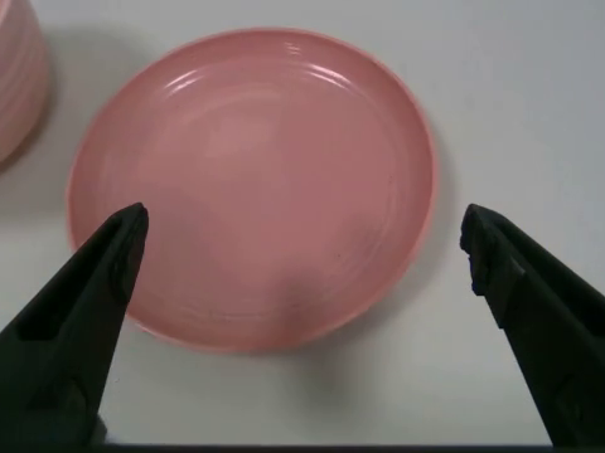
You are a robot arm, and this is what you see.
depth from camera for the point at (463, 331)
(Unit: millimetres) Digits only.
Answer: 165
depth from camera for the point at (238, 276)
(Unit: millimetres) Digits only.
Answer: 181
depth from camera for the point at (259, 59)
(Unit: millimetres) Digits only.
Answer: 219
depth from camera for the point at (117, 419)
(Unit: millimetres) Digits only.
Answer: 161
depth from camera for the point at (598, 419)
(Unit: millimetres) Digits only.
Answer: 71
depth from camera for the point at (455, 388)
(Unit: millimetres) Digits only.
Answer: 158
